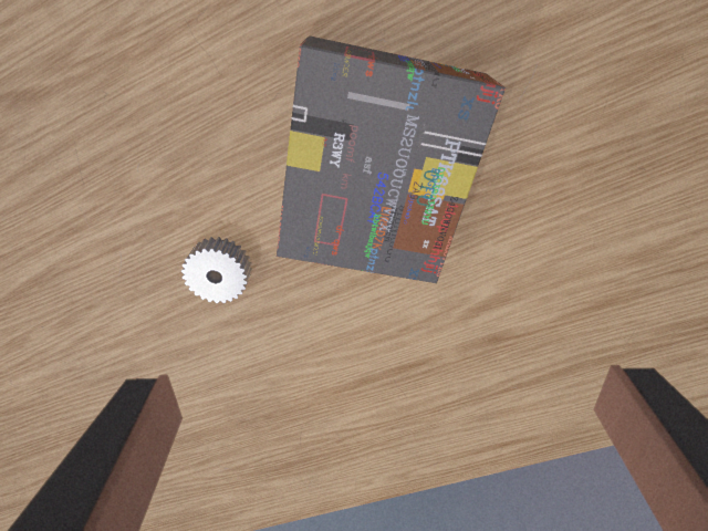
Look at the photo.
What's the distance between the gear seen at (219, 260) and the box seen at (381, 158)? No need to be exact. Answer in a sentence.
A string stretched from the gear seen at (219, 260) to the box seen at (381, 158) would measure 12 cm.
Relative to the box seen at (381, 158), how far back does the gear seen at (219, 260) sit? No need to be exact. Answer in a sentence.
Along the depth axis, the gear seen at (219, 260) lies beyond the box seen at (381, 158) by 6 cm.
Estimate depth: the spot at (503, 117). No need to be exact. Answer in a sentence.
Judging by eye, the spot at (503, 117) is 24 cm from the camera.
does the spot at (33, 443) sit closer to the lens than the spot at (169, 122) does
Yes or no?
no
